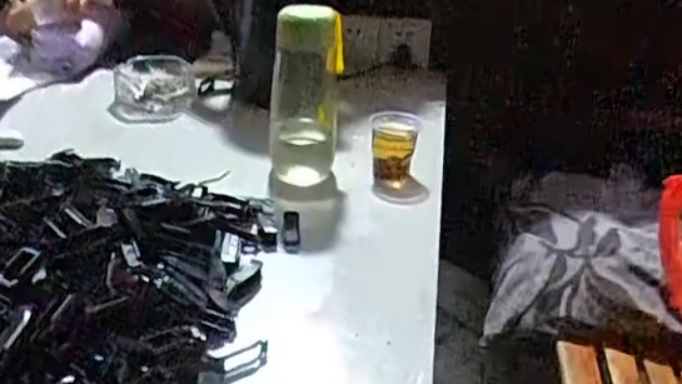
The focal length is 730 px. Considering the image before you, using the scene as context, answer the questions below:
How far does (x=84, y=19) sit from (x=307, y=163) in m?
0.534

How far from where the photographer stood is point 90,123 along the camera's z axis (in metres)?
1.040

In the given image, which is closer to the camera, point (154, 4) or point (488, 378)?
point (488, 378)

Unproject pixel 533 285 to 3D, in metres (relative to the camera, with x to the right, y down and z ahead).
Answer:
(0.278, 0.136, 1.060)

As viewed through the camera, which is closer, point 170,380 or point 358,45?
point 170,380

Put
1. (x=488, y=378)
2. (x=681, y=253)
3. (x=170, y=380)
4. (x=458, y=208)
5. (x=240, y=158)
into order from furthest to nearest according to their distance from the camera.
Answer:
(x=458, y=208)
(x=488, y=378)
(x=240, y=158)
(x=681, y=253)
(x=170, y=380)

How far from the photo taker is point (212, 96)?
3.468 ft

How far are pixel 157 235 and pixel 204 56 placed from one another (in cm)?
73.4

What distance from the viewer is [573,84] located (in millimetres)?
913

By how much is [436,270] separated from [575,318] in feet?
1.257

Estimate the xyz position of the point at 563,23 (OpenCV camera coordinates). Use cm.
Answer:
(23.8, -18.0, 79.0)

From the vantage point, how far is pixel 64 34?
110.6cm

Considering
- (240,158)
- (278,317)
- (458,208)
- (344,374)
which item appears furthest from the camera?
(458,208)

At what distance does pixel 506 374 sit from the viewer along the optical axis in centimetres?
105.3

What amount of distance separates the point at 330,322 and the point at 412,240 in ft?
0.622

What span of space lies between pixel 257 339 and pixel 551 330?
579mm

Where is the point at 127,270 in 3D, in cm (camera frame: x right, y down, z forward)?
(-18.1, 6.7, 60.7)

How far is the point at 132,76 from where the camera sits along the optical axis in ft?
3.462

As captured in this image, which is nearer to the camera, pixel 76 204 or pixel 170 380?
pixel 170 380

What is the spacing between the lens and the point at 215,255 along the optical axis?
670 mm

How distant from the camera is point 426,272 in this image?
713 millimetres

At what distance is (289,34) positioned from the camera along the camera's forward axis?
2.729ft

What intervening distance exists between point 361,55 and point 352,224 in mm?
625
